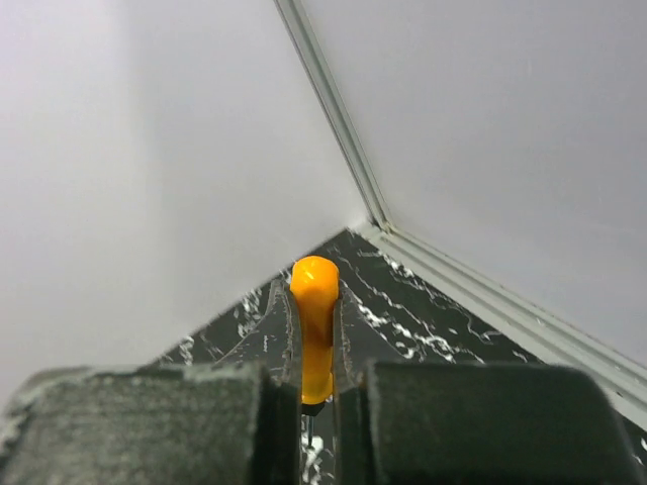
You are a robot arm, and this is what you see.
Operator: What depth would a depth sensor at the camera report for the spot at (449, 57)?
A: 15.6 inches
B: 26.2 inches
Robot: A: 15.6 inches
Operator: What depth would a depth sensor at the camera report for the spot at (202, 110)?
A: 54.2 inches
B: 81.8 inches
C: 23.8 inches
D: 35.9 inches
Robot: C: 23.8 inches
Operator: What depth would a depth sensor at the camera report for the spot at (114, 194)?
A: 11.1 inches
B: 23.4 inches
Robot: B: 23.4 inches
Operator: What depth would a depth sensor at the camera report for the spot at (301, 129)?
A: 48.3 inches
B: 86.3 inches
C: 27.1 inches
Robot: C: 27.1 inches
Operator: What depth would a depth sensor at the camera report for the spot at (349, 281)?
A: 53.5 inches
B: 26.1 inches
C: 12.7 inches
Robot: B: 26.1 inches
